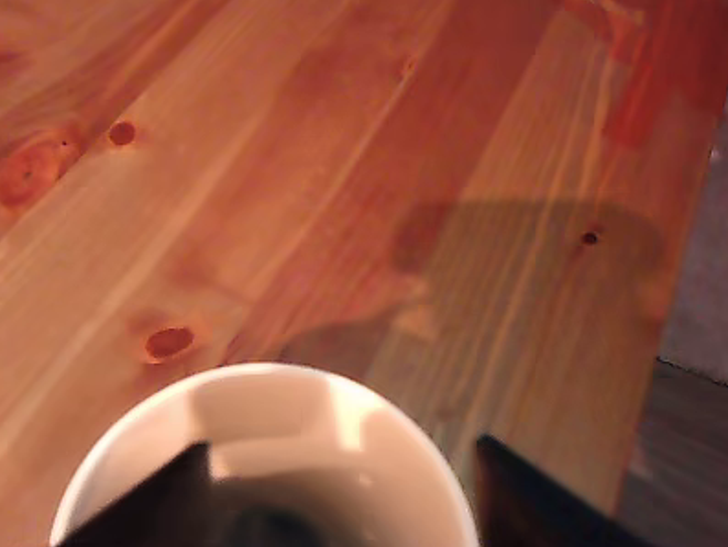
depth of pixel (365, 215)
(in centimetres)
32.1 centimetres
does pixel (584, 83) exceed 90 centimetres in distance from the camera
No
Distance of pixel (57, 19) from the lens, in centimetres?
36.6 centimetres
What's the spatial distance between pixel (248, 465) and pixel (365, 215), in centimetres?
14.3 centimetres
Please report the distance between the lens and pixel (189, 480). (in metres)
0.112 metres
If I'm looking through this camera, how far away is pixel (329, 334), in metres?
0.285 metres
